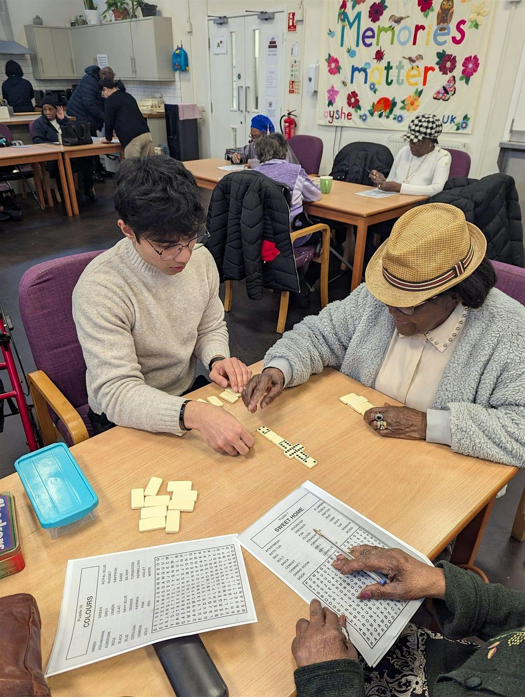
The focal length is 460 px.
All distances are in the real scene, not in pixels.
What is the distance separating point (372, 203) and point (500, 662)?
3194 mm

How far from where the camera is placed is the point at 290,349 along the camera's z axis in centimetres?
148

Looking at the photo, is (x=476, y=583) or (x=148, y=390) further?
(x=148, y=390)

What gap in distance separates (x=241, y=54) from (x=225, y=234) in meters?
4.94

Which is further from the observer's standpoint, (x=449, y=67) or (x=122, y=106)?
(x=122, y=106)

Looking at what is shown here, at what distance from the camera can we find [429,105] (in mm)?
4922

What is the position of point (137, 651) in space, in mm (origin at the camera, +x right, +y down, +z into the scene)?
(-209, 507, 776)

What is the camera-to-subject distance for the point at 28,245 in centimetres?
510

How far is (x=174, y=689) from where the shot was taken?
28.2 inches

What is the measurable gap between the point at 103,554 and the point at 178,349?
75 centimetres

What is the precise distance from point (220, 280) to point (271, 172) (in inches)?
35.0

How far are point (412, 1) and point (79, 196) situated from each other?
514 cm

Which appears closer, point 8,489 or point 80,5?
point 8,489

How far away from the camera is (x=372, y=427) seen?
4.21 ft

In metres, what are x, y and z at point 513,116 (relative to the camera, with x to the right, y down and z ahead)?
(2.35, -2.17, 4.33)

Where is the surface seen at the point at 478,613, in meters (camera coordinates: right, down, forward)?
(0.42, 0.52, 0.91)

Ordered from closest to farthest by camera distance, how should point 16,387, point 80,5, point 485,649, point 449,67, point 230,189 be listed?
point 485,649, point 16,387, point 230,189, point 449,67, point 80,5

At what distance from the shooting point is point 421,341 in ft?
4.56

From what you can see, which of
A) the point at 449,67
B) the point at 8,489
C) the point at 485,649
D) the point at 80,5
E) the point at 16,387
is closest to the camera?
the point at 485,649

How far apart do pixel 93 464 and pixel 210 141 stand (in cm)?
796

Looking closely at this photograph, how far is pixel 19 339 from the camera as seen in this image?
3359 mm

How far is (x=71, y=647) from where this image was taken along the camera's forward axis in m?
0.76

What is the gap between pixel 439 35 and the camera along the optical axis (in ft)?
15.1
